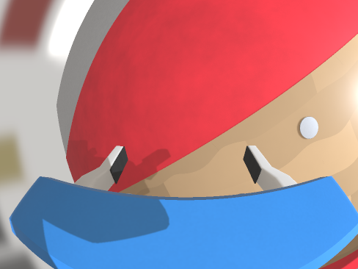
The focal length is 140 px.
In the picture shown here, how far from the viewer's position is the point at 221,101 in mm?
158

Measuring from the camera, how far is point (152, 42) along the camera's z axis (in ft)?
0.664

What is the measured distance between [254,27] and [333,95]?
0.119 m

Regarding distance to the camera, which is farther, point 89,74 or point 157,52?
point 89,74

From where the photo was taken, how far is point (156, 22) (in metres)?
0.192

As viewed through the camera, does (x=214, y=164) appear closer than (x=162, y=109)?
Yes

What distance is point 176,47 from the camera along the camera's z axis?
7.07 inches

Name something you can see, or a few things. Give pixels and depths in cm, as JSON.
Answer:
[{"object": "coin", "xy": [309, 127], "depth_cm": 10.4}]

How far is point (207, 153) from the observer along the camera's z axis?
175mm

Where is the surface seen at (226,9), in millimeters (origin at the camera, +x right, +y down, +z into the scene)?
(62, -164, 130)

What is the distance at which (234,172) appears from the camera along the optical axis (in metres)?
0.158

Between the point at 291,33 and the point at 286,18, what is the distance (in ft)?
0.073

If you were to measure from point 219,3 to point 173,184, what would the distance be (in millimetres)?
277

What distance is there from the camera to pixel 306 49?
0.091 m

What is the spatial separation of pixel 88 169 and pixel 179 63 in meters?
0.460

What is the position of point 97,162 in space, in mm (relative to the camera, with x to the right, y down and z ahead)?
(-238, 81, 364)

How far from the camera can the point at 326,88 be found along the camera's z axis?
86mm

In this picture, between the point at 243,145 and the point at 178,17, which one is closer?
the point at 243,145
